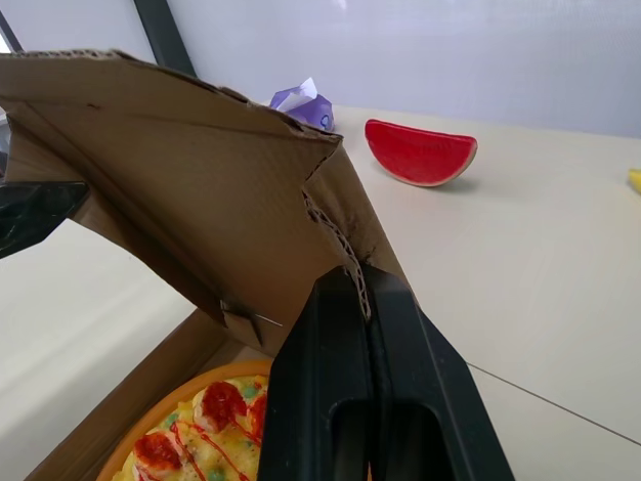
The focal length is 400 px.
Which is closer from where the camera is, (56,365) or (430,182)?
(56,365)

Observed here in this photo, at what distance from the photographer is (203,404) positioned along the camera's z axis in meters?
0.247

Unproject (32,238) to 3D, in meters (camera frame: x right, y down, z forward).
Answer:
(-0.143, -0.001, 0.197)

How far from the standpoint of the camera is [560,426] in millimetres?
228

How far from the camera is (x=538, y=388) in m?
0.248

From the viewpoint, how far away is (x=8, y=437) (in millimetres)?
295

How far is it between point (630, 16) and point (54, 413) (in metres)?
0.828

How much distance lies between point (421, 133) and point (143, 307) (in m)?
0.333

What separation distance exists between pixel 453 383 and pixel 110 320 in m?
0.386

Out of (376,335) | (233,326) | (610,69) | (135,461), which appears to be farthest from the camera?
(610,69)

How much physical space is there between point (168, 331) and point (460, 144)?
12.92 inches

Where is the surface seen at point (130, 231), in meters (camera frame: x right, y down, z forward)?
(-0.106, -0.005, 0.223)

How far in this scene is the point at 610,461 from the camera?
0.210 metres

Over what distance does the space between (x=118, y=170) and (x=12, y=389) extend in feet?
0.893

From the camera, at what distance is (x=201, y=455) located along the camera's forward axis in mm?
228

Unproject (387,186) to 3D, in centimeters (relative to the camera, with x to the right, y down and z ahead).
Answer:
(8.0, -6.4, 47.6)

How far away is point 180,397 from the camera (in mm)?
261

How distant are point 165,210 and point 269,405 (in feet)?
0.505

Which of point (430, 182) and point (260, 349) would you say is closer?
point (260, 349)

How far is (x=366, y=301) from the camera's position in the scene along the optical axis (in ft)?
0.236

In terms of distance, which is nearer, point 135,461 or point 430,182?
point 135,461

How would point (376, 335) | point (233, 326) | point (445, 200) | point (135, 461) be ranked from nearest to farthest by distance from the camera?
point (376, 335) < point (135, 461) < point (233, 326) < point (445, 200)

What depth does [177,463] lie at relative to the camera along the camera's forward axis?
0.226m
